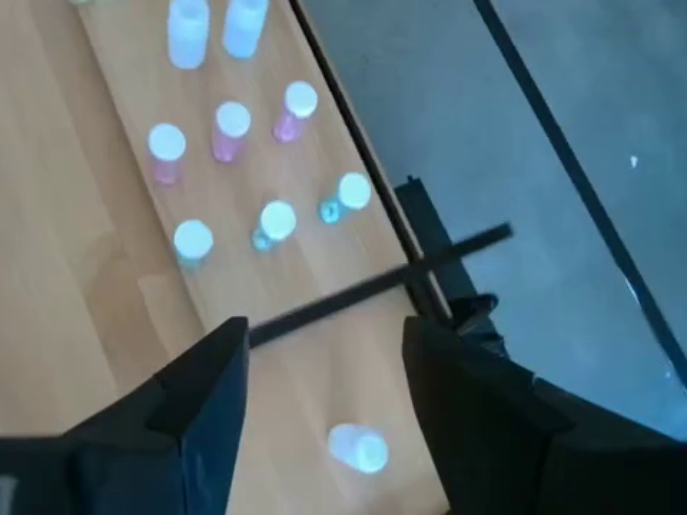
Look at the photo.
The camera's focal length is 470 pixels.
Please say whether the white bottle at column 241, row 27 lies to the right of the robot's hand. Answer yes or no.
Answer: no
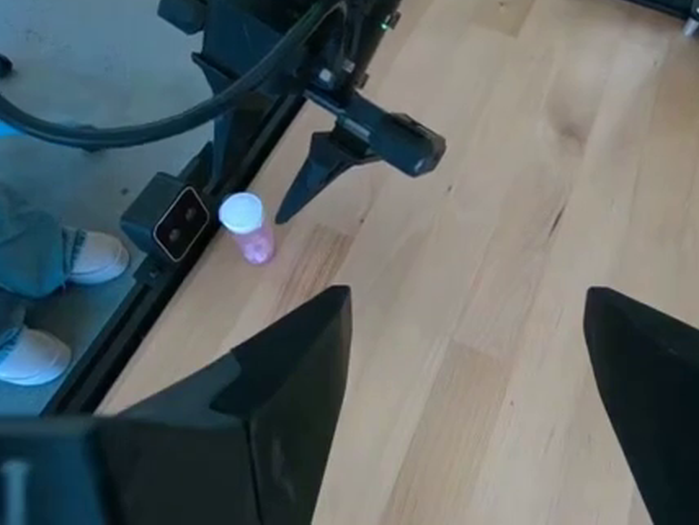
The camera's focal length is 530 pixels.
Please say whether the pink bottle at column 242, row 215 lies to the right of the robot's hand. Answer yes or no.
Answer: no
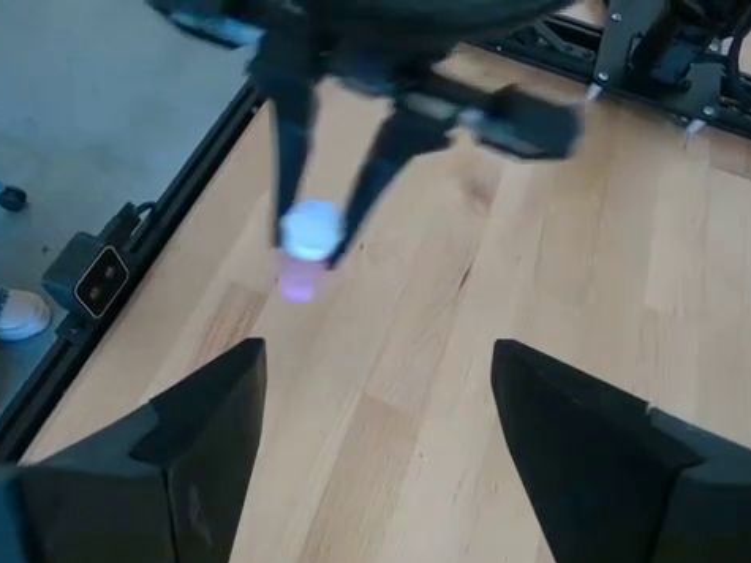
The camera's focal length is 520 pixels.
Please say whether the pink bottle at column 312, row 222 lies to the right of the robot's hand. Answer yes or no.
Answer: no
